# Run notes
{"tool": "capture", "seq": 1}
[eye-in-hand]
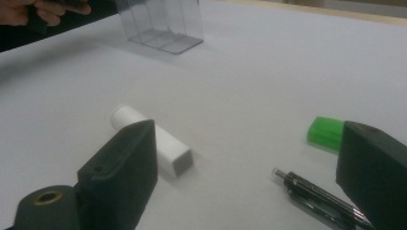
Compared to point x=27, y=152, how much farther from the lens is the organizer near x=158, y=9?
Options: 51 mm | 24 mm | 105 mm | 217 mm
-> 105 mm
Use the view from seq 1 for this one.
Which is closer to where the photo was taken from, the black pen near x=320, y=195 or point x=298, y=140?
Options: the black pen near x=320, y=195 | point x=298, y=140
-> the black pen near x=320, y=195
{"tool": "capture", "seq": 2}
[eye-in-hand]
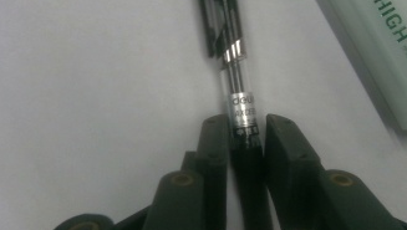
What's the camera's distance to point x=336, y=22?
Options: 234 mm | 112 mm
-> 112 mm
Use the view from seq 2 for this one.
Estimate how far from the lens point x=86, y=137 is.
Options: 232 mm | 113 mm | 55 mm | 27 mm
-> 113 mm
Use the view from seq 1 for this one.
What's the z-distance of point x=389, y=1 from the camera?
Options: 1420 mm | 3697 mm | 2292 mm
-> 1420 mm
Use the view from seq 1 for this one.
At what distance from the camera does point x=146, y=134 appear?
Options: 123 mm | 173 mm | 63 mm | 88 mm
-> 88 mm
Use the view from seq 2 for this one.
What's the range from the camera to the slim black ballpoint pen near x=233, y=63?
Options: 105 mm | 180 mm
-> 105 mm
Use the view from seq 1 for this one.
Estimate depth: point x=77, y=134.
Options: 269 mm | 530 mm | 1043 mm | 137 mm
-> 269 mm
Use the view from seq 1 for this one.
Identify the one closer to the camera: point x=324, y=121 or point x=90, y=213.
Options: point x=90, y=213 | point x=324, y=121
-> point x=90, y=213
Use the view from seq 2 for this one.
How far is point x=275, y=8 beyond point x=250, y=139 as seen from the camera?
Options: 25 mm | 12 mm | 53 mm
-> 25 mm
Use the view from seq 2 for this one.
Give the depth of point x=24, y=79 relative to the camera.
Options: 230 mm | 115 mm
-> 115 mm
